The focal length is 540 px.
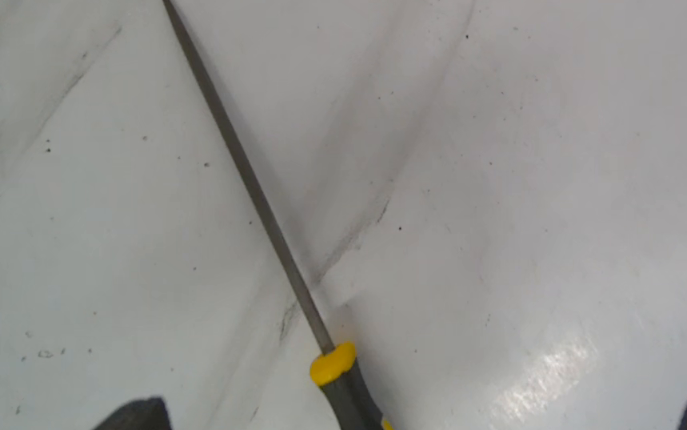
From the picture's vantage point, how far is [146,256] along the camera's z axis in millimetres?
179

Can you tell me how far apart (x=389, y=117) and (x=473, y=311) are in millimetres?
62

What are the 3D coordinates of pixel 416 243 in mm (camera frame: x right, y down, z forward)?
(24, 8, 170)

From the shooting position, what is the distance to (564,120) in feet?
0.529

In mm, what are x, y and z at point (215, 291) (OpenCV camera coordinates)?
(-37, 20, 177)

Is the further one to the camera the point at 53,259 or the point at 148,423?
the point at 53,259

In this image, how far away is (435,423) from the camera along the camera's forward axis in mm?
173

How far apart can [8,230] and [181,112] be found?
60mm

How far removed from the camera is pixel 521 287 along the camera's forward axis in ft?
0.548

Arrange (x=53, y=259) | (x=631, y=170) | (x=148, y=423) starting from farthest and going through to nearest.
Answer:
(x=53, y=259), (x=631, y=170), (x=148, y=423)

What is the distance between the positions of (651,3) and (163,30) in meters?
0.157

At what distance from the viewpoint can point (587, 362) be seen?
166 mm

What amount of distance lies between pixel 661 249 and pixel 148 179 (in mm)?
162

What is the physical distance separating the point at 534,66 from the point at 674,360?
0.319 feet

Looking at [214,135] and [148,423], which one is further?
[214,135]

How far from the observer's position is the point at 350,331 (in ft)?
0.571

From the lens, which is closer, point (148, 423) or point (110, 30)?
point (148, 423)

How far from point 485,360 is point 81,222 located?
0.130 metres

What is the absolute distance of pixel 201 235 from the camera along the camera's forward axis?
0.177 metres

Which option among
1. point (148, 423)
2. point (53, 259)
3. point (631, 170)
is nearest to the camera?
point (148, 423)

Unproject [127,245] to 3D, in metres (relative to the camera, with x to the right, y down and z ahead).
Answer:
(-0.064, 0.007, 0.179)

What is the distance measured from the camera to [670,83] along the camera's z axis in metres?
0.157

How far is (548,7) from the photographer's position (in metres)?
0.159
